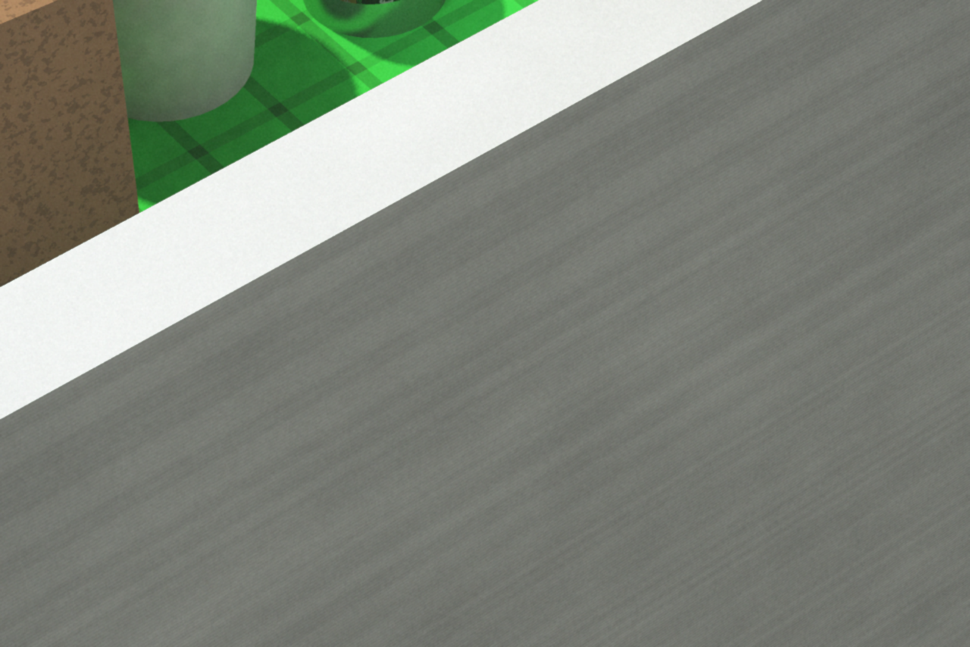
point (217,106) camera range	1.253 m
point (179,63)/point (414,342) closer to camera	Point (414,342)
shallower of point (42,153) and point (774,550)	Point (774,550)
